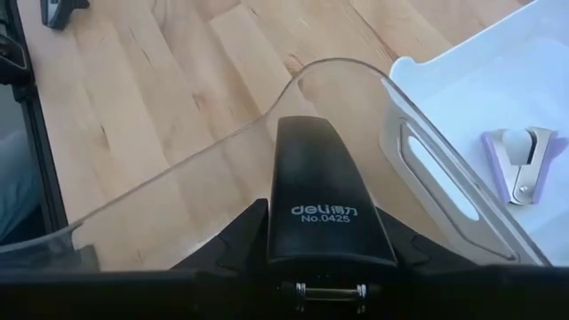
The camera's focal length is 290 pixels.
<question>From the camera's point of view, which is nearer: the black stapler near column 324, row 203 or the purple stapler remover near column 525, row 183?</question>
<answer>The black stapler</answer>
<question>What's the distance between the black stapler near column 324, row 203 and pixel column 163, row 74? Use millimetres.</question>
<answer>272 millimeters</answer>
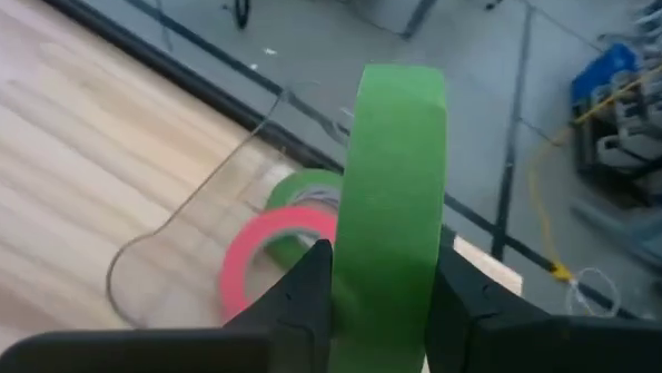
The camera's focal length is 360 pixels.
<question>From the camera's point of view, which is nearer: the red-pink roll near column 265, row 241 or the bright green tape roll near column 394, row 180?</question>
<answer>The bright green tape roll</answer>
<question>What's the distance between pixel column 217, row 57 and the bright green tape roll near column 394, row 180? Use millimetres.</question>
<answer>1863 millimeters</answer>
